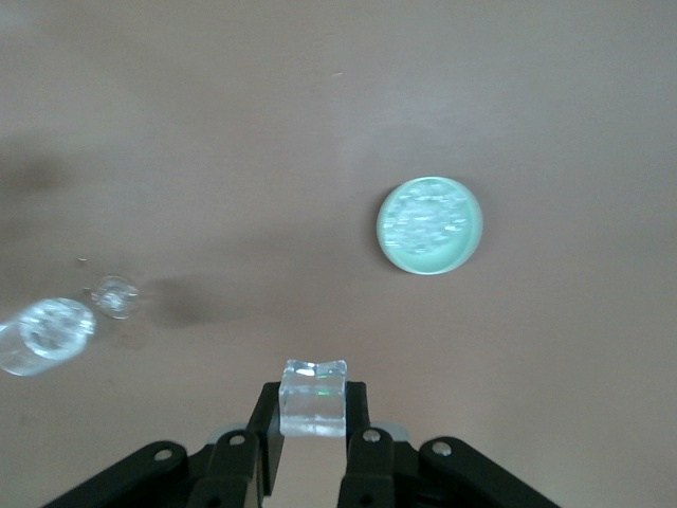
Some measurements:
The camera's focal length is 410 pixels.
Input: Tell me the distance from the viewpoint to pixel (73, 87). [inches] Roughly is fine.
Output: About 23 in from the camera.
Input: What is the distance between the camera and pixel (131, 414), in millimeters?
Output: Roughly 676 mm from the viewpoint.
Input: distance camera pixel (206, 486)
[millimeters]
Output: About 90 mm.
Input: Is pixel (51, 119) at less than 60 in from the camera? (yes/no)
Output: Yes
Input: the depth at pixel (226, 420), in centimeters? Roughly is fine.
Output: I'd say 68 cm.
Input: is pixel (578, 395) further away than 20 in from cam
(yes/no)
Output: Yes
